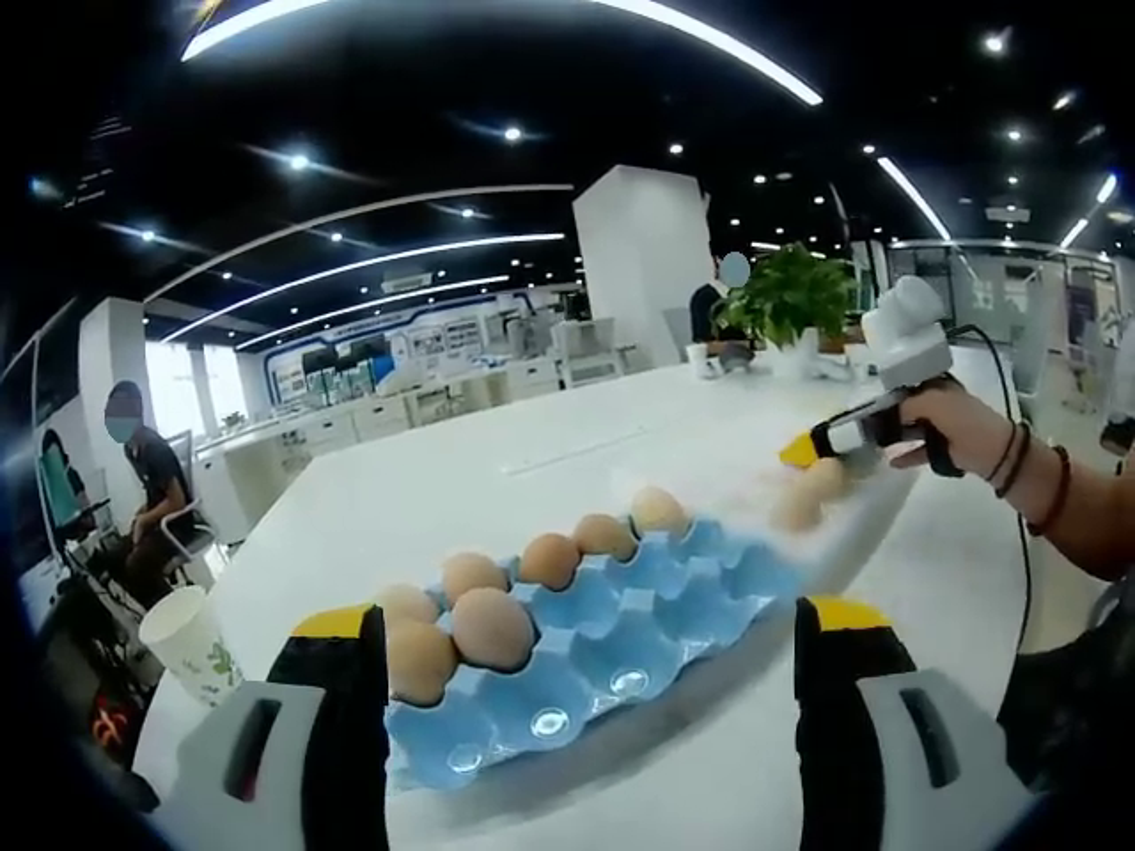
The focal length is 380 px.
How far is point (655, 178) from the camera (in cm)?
325.1
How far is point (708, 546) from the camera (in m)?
0.243
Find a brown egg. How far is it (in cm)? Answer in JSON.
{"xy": [600, 536], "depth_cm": 23.9}
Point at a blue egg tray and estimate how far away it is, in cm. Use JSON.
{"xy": [632, 621], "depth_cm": 17.2}
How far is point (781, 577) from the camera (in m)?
0.188
